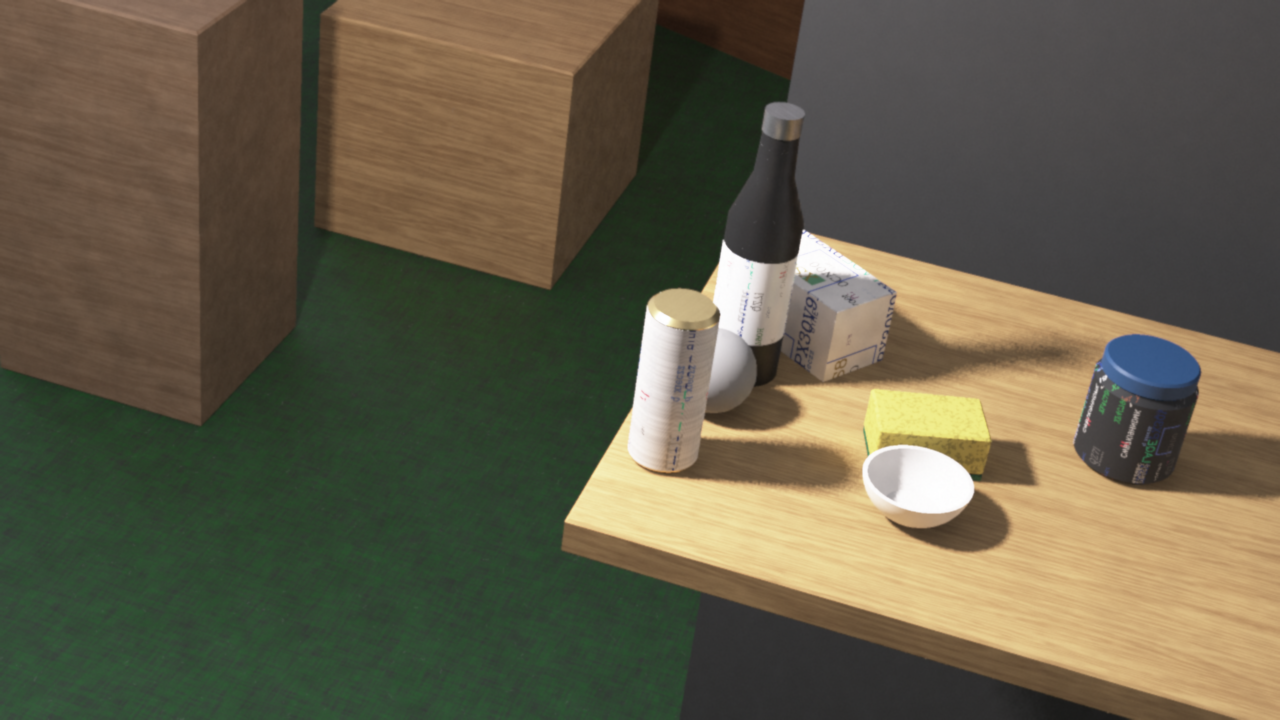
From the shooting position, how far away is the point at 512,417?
311.9 centimetres

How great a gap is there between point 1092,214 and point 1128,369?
1.457 feet

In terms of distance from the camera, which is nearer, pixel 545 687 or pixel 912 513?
pixel 912 513

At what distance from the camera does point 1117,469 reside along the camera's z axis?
4.833 feet

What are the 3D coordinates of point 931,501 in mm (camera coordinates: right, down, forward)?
(218, 106, 1428)

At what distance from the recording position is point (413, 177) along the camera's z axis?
11.266 ft

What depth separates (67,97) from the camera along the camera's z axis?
2756 millimetres

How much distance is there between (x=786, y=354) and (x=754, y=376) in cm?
11.0

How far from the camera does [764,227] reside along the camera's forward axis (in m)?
1.460

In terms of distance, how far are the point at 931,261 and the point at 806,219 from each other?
0.134 m

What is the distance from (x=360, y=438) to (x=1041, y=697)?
49.92 inches

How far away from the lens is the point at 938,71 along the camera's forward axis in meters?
1.832

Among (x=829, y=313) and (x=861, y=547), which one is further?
(x=829, y=313)

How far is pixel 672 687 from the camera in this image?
2625 mm

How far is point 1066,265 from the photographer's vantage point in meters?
1.892

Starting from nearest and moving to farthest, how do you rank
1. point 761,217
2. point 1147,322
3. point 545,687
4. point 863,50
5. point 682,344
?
point 682,344 < point 761,217 < point 1147,322 < point 863,50 < point 545,687

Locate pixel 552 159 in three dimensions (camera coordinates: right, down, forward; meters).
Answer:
(-0.152, -0.349, 3.327)
